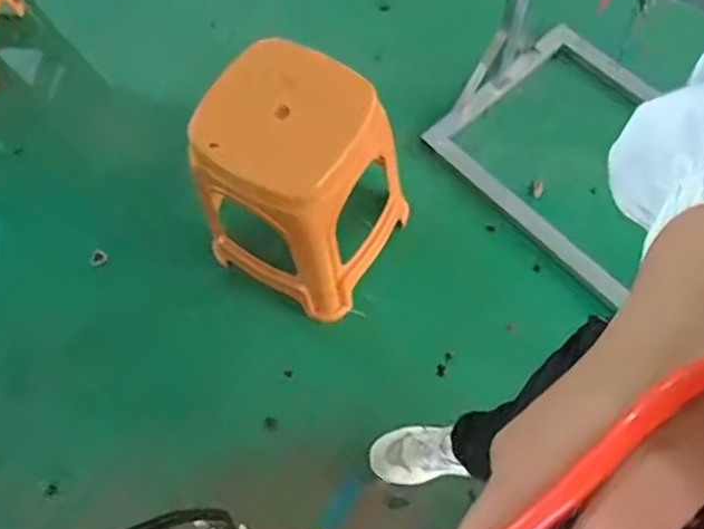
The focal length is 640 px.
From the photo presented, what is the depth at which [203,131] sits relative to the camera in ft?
3.365

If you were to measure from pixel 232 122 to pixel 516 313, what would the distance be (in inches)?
28.34

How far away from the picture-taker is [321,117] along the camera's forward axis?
1070 mm

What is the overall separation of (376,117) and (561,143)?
63.4cm

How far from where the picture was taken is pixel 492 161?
4.984ft

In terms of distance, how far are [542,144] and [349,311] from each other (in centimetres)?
62.0

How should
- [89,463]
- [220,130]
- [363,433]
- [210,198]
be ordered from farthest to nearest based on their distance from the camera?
[89,463], [363,433], [210,198], [220,130]

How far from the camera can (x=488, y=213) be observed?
55.91 inches

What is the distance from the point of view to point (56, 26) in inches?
66.85

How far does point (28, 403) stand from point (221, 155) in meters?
0.840

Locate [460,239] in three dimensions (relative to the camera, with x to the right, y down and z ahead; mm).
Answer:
(237, -55, 1406)

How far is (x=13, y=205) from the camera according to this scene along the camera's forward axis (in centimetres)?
142.3

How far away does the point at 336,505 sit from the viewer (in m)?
1.163

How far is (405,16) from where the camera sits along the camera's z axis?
1691 millimetres

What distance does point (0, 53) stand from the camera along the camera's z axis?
1.648 m

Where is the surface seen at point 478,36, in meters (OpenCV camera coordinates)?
(0.328, -0.593, 1.677)

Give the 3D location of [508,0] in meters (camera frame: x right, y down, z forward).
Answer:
(0.371, -0.626, 1.534)

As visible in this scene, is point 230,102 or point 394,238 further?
point 394,238

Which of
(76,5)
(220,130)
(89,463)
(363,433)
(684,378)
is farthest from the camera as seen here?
(76,5)

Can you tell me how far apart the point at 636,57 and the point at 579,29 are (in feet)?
0.503

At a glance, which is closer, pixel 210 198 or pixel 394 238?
pixel 210 198

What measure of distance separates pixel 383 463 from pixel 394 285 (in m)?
0.386

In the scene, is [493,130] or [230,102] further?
[493,130]
